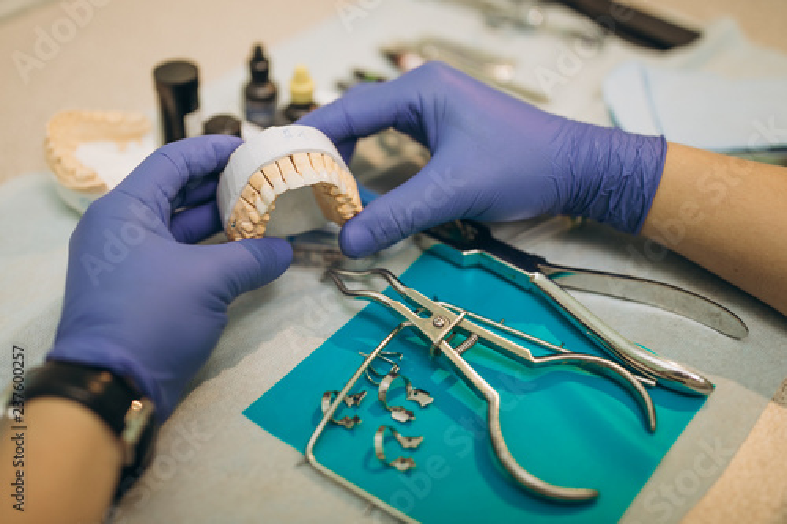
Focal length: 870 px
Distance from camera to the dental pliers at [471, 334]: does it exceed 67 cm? no
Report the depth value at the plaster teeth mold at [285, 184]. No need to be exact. 36 cm
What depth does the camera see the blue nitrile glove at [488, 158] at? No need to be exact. 41 cm
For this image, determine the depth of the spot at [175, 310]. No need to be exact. 34 cm
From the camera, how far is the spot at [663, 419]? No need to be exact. 36 cm
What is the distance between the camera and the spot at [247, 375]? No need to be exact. 37 cm
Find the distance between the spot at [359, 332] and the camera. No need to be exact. 39 cm
